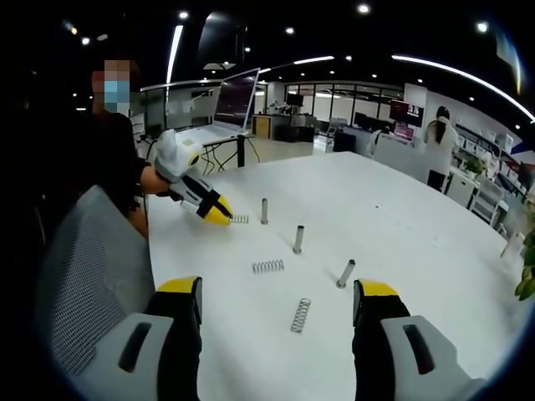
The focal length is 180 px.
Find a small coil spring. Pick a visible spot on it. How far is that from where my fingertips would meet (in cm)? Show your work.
Where the fingertips would meet: at (280, 284), depth ≈ 12.5 cm
Small coil spring: at (270, 266), depth ≈ 28.8 cm
Ahead = object depth − fingertip depth = 28.8 − 12.5 = 16.3 cm
Right of the fingertips ≈ -1.2 cm
Down from the fingertips ≈ 4.5 cm
Total distance = √(ahead² + right² + down²) = √(16.3² + (-1.2)² + 4.5²) = 17.0 cm
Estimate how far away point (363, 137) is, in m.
3.800
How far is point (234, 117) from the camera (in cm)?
60.3
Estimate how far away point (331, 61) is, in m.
3.988
